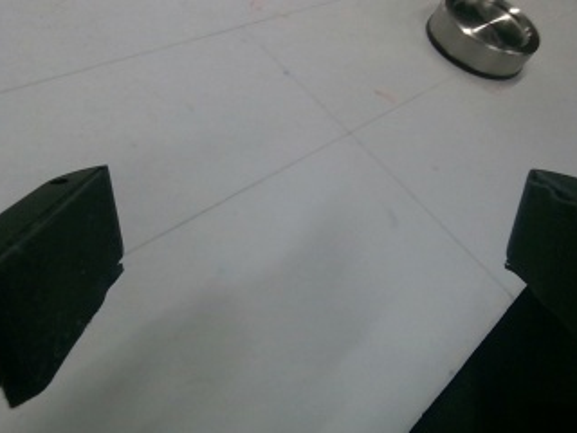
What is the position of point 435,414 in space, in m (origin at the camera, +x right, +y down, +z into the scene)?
(0.051, 0.068, 0.134)

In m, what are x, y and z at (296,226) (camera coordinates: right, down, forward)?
(0.003, 0.004, 0.162)

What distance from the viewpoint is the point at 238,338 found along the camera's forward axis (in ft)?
0.434

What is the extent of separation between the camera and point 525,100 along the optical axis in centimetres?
25.3

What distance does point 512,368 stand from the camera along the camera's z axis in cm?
15.1

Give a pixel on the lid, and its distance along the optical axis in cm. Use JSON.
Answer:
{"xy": [484, 26], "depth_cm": 25.6}

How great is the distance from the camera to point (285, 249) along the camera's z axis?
15.5cm

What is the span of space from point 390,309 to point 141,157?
117 mm

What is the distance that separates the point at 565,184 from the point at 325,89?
0.515 ft

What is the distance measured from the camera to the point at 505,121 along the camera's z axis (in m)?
0.236

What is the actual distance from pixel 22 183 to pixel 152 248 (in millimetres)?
55

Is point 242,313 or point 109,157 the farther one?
point 109,157

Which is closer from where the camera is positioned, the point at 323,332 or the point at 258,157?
the point at 323,332

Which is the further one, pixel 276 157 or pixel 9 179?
pixel 276 157

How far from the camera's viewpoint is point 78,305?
72 millimetres

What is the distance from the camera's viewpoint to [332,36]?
24.0cm

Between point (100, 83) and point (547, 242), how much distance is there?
0.183 m

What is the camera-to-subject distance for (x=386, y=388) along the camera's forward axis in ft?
0.442
